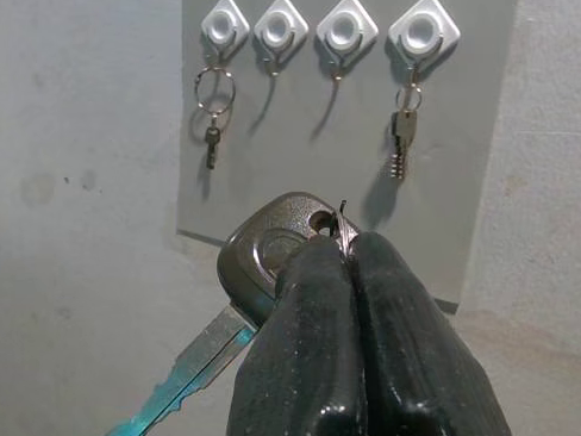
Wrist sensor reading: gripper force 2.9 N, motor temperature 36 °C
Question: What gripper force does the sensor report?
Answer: The sensor reports a gripper force of 2.9 N.

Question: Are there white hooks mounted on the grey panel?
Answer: Yes, there are.

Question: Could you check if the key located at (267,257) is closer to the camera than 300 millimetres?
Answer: yep

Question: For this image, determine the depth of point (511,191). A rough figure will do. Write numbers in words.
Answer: three hundred thirty-four millimetres

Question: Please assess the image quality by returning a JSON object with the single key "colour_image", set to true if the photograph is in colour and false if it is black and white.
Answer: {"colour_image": true}

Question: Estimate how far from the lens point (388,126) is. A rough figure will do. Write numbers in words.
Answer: three hundred sixty-six millimetres

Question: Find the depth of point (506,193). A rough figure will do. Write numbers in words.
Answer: three hundred thirty-six millimetres

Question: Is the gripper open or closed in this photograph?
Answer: It is closed.

